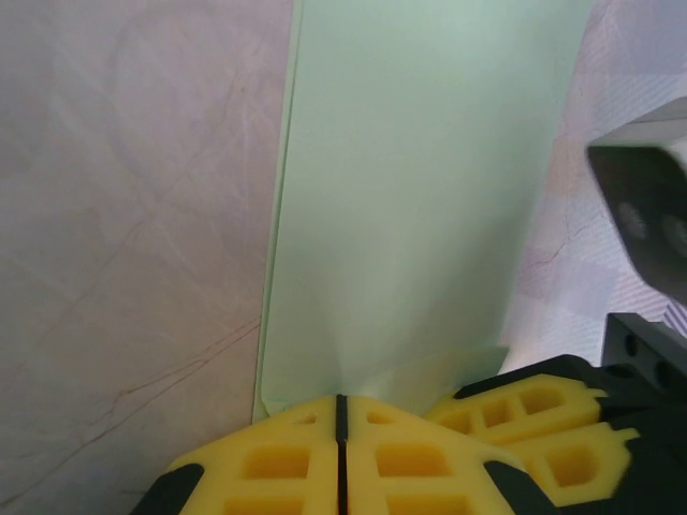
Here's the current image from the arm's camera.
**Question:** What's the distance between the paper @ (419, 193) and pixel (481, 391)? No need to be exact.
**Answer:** Around 0.07 meters.

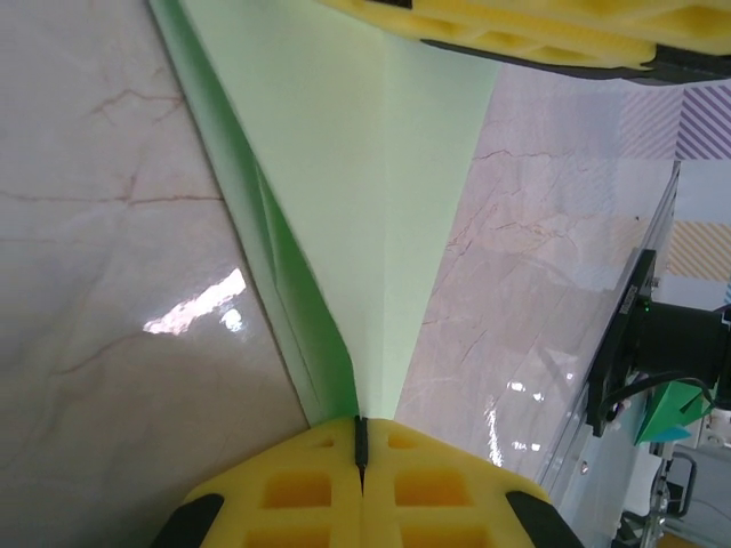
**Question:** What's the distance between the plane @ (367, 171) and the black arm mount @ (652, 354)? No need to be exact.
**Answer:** Around 0.36 meters.

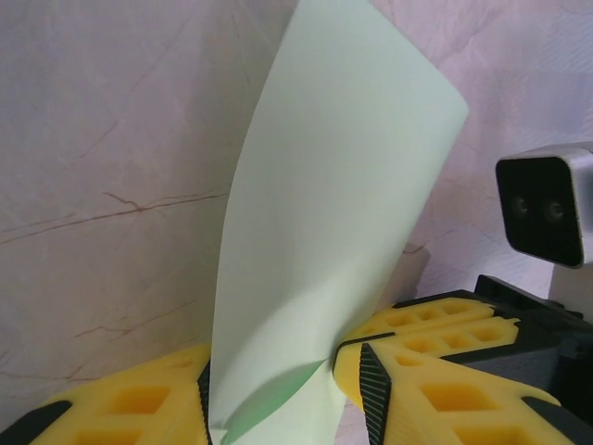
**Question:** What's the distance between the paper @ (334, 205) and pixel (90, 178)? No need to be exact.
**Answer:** Around 0.07 meters.

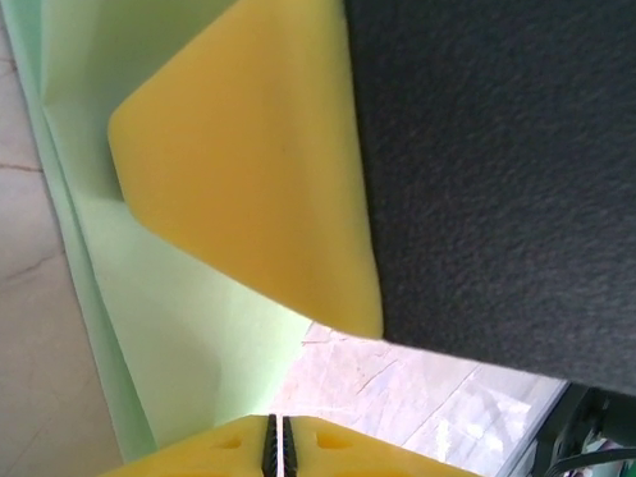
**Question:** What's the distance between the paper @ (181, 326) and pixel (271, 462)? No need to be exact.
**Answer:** Around 0.03 meters.

